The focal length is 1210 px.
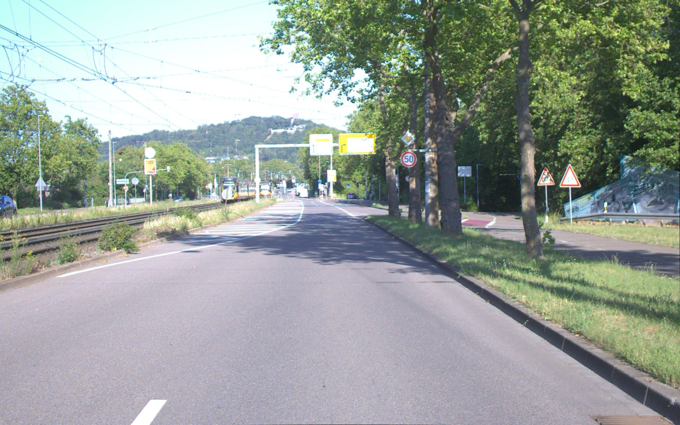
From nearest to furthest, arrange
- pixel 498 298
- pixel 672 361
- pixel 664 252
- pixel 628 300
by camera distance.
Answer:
1. pixel 672 361
2. pixel 628 300
3. pixel 498 298
4. pixel 664 252

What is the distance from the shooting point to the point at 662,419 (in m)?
8.35

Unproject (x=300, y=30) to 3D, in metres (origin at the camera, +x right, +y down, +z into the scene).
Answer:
(-1.48, -7.05, 48.57)

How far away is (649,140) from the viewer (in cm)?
7125

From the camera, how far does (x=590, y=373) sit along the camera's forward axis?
10545 millimetres

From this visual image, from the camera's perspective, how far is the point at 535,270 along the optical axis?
20419mm

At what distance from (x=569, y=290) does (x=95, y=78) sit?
1288 inches

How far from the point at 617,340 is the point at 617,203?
55341mm

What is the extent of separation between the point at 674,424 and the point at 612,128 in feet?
199

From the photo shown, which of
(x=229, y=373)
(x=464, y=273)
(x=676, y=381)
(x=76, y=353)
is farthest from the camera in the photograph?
(x=464, y=273)

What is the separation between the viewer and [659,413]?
859 cm

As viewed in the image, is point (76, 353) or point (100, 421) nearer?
point (100, 421)

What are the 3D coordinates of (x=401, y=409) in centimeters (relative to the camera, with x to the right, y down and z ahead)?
(45, 142, 864)

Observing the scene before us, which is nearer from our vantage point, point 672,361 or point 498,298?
point 672,361

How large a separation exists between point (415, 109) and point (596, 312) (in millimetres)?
46615

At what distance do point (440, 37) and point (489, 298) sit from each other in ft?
61.2

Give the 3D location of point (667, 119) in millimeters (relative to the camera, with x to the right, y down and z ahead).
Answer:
(16279, -4366, 59897)

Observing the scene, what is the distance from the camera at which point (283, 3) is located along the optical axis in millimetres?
49686

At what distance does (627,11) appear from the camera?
116 ft

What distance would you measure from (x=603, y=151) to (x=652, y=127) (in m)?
5.58

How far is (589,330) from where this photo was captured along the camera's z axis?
464 inches

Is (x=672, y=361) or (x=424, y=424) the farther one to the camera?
(x=672, y=361)

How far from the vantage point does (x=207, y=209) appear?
48.3m
